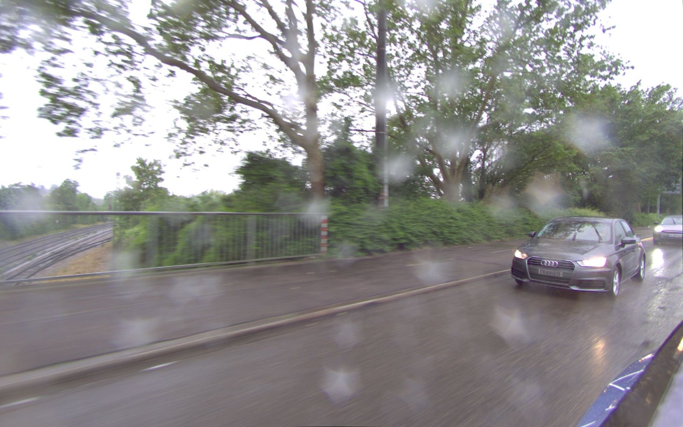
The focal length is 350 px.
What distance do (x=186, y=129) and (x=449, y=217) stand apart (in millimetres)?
11600

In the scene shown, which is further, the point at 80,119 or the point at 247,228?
the point at 80,119

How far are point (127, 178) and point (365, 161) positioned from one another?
4960cm

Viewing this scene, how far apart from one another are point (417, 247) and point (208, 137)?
9655 millimetres

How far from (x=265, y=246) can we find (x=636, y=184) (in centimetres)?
3785

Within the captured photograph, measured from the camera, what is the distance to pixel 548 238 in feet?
21.5

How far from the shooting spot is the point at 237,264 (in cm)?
817

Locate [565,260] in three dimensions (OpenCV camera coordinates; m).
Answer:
(4.09, 0.88, 6.31)

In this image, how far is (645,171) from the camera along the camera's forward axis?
30.5 metres

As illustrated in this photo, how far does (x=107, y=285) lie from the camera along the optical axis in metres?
31.6

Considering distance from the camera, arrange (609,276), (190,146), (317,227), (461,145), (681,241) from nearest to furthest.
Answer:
1. (609,276)
2. (317,227)
3. (190,146)
4. (681,241)
5. (461,145)

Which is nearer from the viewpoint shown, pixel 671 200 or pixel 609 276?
pixel 609 276

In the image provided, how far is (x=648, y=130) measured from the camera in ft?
112

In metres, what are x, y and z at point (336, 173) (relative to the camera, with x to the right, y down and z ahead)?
(-0.01, -1.09, 11.11)

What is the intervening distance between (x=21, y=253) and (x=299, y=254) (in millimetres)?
5226

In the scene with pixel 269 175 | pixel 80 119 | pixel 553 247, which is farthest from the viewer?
pixel 80 119

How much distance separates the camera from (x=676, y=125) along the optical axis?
3052cm

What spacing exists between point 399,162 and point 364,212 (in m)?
6.70

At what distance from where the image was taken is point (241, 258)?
863 centimetres

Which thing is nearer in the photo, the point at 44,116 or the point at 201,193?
the point at 44,116

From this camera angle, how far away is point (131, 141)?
1371 cm

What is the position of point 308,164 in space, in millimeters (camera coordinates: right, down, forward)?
(-918, -1419, 11559)

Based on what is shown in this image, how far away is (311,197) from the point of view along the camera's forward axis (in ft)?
36.9
